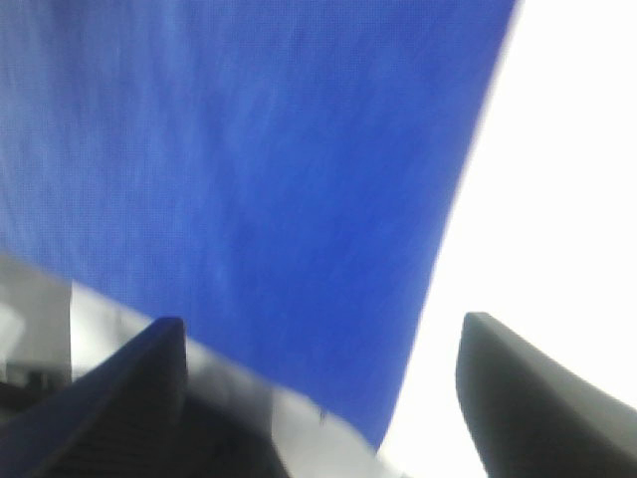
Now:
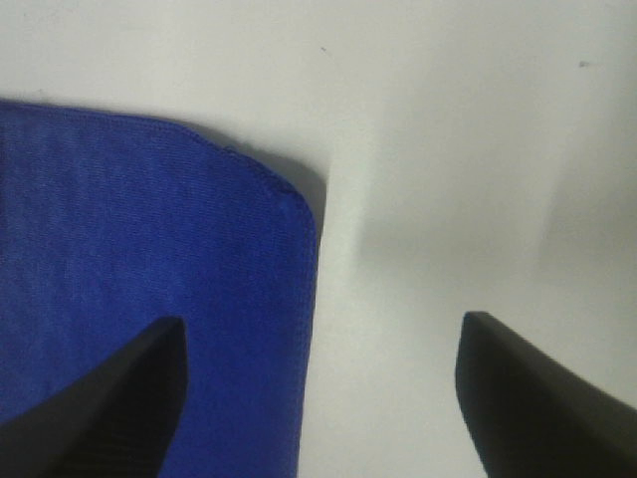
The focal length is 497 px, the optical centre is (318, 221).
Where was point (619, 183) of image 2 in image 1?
out of view
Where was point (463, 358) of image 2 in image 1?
on the gripper
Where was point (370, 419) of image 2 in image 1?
out of view
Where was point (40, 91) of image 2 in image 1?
out of view
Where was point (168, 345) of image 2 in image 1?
on the gripper
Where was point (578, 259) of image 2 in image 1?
out of view
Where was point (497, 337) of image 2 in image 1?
on the gripper
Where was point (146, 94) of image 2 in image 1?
out of view
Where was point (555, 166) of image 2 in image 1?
out of view
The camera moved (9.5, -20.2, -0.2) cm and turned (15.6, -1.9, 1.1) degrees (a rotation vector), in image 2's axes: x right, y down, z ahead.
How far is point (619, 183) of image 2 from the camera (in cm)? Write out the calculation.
Same point in image 1: out of view, so can't triangulate
Estimated depth: about 13.3 cm
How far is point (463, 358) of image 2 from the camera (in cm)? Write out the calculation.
Same point in image 1: it moves with the camera, so can't triangulate
Estimated depth: about 11.5 cm
